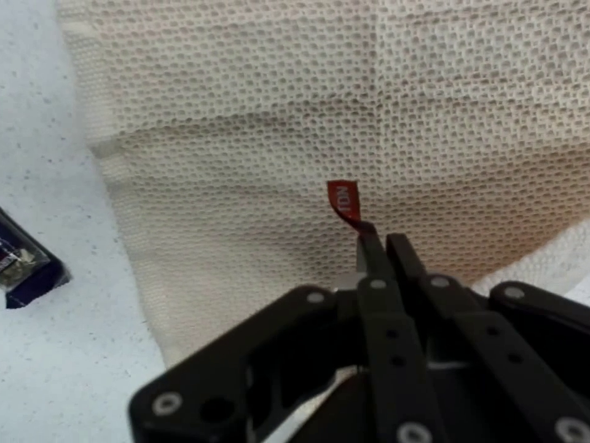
- In this image, is pixel (143, 162) over 120 millimetres away from the camera? Write 1 for yes and 0 for no.
- 1
- What's the distance from my viewpoint to pixel (533, 199)? Write numbers in words.
- two hundred thirty-eight millimetres
- How far back from the lens is pixel (381, 213)? Write numbers in words.
- two hundred fifty-two millimetres
- Could you work out the distance between pixel (143, 162) and pixel (45, 53)? Write numbers in words.
- seventy-two millimetres
- I'd like to know which is nearer the camera: pixel (45, 53) or pixel (59, 359).
- pixel (45, 53)
